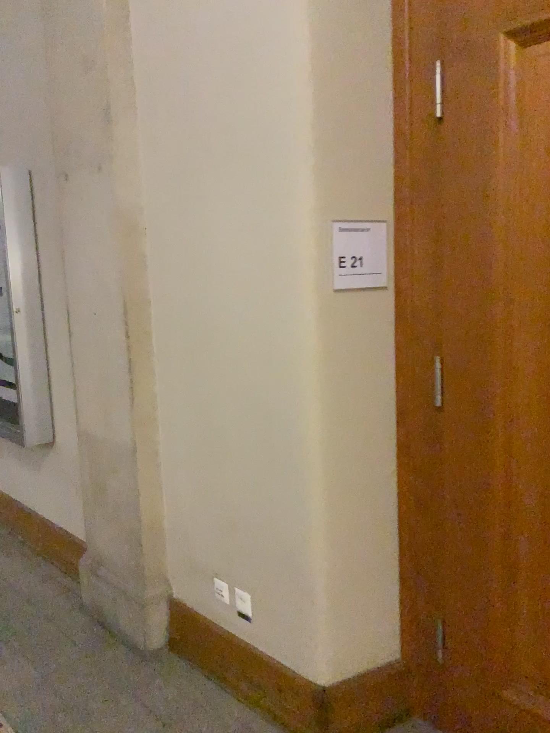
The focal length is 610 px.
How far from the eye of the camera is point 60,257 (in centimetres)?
290

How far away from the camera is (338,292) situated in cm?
190

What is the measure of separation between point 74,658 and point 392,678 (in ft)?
4.44

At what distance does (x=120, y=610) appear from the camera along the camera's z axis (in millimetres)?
2727

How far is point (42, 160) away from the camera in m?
2.89

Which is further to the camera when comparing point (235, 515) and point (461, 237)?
point (235, 515)

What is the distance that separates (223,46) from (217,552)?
183cm

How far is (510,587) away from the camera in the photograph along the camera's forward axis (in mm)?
1816

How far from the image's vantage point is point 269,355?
203cm

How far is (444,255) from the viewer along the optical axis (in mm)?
1864

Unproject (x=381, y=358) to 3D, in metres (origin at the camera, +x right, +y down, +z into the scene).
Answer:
(0.36, 0.00, 2.02)

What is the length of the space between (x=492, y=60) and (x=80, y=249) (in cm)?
181

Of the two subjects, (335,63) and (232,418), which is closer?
(335,63)

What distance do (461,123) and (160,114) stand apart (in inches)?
45.2

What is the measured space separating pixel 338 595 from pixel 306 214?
1.22 metres

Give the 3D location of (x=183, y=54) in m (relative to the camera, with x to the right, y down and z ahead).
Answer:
(-0.32, -1.09, 2.17)

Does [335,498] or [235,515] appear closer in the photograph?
[335,498]

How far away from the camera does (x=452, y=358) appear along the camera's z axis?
1883 millimetres

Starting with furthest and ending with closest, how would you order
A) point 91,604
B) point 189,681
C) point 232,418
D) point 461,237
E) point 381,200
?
1. point 91,604
2. point 189,681
3. point 232,418
4. point 381,200
5. point 461,237

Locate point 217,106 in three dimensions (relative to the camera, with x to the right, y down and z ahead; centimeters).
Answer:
(-19, -86, 207)

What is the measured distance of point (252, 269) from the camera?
6.69 ft

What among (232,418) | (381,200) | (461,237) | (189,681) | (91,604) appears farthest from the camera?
(91,604)

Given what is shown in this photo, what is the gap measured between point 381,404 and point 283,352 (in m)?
0.38
